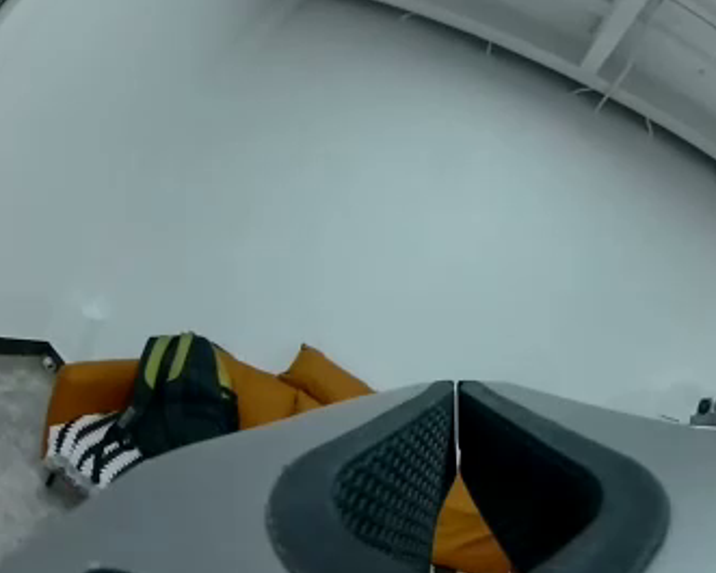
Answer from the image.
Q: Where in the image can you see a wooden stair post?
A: I can't spot any wooden stair post.
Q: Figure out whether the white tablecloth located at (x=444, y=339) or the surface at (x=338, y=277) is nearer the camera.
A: I can't see the white tablecloth here.
Q: The surface at (x=624, y=225) or the backpack located at (x=180, y=394): which one is farther away from the camera?
A: Farther: the surface at (x=624, y=225)
